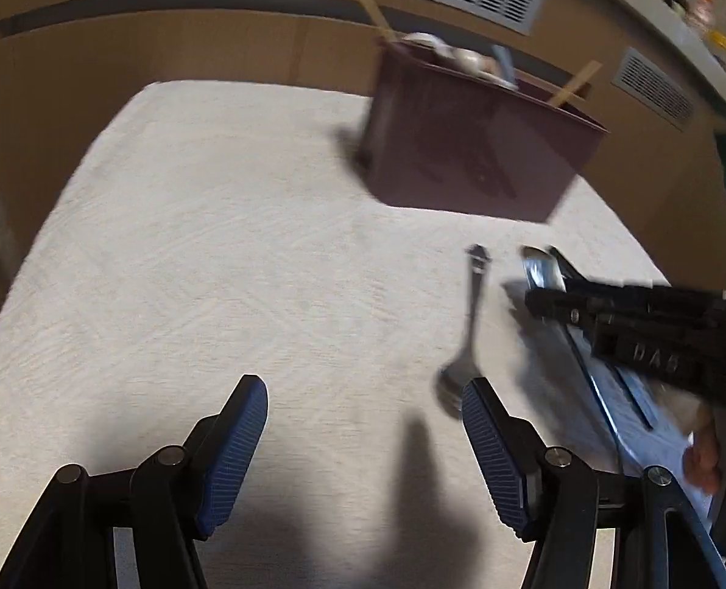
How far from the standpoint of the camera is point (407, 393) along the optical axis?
16.2 centimetres

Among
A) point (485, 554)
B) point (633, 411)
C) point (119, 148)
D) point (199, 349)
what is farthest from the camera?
point (119, 148)

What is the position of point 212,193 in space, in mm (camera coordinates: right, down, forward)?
(-97, -64, 222)

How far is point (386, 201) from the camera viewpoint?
259mm

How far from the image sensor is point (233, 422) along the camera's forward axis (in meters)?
0.089

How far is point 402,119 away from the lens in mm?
215

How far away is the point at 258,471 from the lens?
124mm

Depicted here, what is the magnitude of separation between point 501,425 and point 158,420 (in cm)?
12.2

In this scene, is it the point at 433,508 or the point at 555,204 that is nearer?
the point at 433,508

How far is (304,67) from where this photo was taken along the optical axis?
1.288 ft

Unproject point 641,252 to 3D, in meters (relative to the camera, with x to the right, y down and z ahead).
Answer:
(0.319, -0.046, 0.341)

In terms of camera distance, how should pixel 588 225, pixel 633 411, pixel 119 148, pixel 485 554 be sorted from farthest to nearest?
pixel 588 225, pixel 119 148, pixel 633 411, pixel 485 554

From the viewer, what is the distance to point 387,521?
121 millimetres

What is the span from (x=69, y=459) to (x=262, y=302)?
116 mm

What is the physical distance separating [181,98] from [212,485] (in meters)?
0.375

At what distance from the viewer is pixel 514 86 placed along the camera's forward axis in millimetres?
264

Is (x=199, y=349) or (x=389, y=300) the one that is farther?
(x=389, y=300)

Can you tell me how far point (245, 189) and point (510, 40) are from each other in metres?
0.419

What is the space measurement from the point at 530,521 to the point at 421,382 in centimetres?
10.7

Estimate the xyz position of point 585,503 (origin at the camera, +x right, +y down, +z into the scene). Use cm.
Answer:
(4.5, 4.3, 5.7)

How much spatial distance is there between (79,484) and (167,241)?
0.505ft

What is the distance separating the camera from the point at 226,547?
0.331 feet

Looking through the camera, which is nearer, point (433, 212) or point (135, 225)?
point (135, 225)
